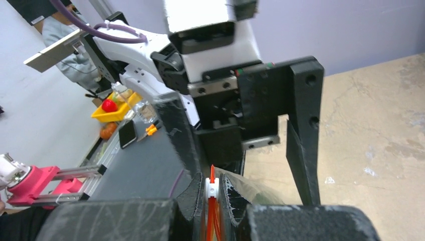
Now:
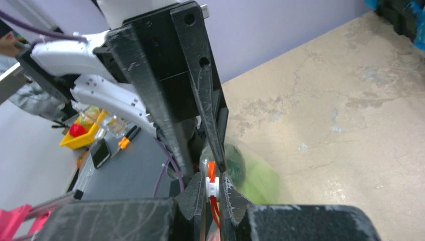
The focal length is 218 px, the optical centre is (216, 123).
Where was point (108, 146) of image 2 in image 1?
[135, 129]
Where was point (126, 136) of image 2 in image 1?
[153, 124]
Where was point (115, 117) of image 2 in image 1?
[147, 103]
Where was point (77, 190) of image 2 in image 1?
[101, 165]
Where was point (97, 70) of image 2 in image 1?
[150, 70]
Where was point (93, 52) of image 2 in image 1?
[151, 57]
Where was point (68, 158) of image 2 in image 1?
[93, 127]
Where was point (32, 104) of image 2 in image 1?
[73, 71]
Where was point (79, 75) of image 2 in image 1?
[130, 64]
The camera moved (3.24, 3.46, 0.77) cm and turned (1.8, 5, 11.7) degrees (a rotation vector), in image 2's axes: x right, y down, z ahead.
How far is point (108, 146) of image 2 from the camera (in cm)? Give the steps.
Match in image 1: (135, 129)
Lens distortion: small
Without the rotation = (135, 129) rotated by (-1.8, -5, -11.7) degrees = (116, 155)
Shift in y = 155 - 146 = 9 px, too small to triangulate
Depth ~ 83.7 cm
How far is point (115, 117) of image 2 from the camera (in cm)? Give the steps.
Match in image 1: (147, 103)
Lens distortion: small
Without the rotation = (147, 103) rotated by (-1.8, -5, -11.7) degrees = (124, 126)
Shift in x = 124 - 115 = 9 px, too small to triangulate
Depth ~ 80.6 cm
